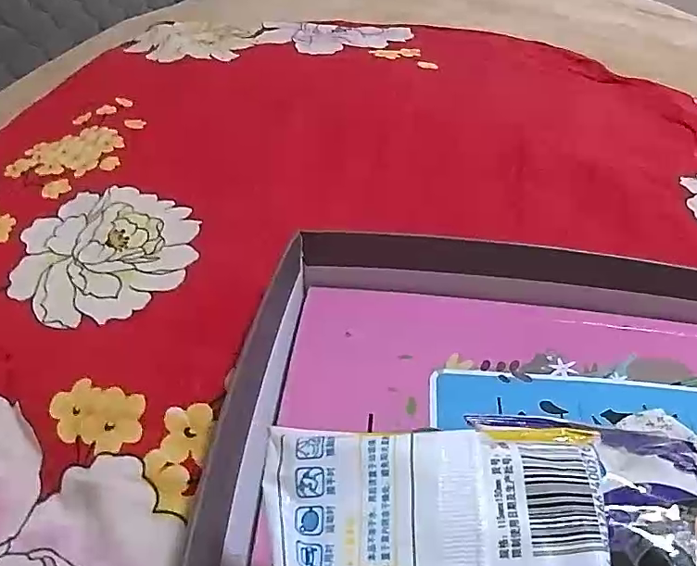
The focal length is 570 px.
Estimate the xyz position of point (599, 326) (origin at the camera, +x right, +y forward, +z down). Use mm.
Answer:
(116, 246, 17)

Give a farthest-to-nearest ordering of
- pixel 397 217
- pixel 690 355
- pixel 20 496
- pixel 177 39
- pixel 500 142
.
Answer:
pixel 177 39
pixel 500 142
pixel 397 217
pixel 690 355
pixel 20 496

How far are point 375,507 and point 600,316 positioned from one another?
0.615 feet

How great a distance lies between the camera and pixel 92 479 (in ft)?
0.584

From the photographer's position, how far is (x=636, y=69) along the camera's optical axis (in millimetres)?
648

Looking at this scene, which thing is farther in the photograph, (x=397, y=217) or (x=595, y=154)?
(x=595, y=154)

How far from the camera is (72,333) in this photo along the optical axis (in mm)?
231

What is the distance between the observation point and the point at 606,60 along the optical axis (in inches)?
25.87

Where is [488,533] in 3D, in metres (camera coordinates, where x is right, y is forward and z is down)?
(0.026, 0.097, 0.047)

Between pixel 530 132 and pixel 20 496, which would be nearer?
pixel 20 496

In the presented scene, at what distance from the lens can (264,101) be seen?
0.419 metres

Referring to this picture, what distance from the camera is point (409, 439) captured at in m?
0.115

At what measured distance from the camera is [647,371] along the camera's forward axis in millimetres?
224

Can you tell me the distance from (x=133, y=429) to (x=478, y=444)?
0.135 meters

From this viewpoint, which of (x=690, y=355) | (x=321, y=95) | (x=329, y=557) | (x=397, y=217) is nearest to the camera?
(x=329, y=557)

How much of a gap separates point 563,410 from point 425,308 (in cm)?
7.8

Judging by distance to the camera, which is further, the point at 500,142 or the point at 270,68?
the point at 270,68

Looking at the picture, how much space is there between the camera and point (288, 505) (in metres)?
0.108

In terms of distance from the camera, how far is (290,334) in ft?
0.773

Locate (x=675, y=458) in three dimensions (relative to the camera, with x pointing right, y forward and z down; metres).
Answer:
(0.083, 0.123, 0.042)

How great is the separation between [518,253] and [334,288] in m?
0.085

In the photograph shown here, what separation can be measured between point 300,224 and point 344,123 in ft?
0.412

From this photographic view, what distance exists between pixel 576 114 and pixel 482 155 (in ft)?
0.420
